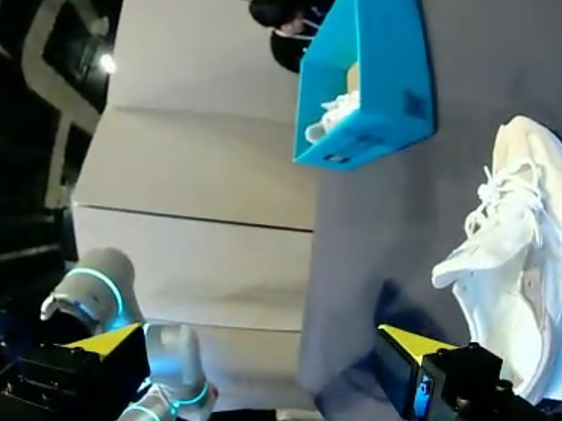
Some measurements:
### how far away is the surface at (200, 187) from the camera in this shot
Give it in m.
1.720 meters.

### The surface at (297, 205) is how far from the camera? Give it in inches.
Roughly 71.5 inches.

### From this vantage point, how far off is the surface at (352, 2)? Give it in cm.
Depth: 53.1 centimeters.

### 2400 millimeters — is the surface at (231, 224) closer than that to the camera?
yep

